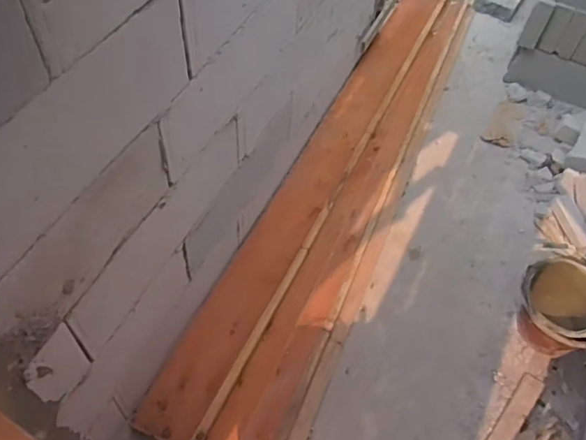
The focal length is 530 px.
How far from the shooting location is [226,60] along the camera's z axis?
1096mm

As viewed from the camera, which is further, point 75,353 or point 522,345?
point 522,345

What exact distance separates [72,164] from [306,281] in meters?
0.916

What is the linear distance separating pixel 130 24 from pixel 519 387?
1339 mm

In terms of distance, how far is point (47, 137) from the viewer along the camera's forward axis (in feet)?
2.361

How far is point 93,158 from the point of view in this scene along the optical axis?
825 millimetres

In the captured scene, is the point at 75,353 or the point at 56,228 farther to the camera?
the point at 75,353

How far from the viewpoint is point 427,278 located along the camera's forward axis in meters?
1.642

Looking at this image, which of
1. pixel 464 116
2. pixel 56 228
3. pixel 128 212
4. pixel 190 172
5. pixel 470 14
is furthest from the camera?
pixel 470 14

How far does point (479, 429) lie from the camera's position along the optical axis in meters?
1.416

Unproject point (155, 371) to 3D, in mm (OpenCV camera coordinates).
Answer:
(-360, 400, 1419)

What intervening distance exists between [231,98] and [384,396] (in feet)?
2.921

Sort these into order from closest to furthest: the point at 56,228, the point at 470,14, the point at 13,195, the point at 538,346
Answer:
the point at 13,195, the point at 56,228, the point at 538,346, the point at 470,14

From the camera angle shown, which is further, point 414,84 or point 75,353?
point 414,84

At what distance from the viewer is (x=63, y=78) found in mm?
706

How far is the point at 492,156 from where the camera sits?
195.6 cm

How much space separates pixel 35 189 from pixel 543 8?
1.835 meters

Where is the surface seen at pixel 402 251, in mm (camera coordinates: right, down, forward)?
(358, 103, 1725)

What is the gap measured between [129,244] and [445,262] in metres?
1.012

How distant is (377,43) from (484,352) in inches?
52.63

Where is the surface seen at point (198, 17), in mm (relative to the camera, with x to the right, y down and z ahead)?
(-164, -352, 939)

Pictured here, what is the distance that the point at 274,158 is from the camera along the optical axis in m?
1.647

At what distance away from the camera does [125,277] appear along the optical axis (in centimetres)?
106.8
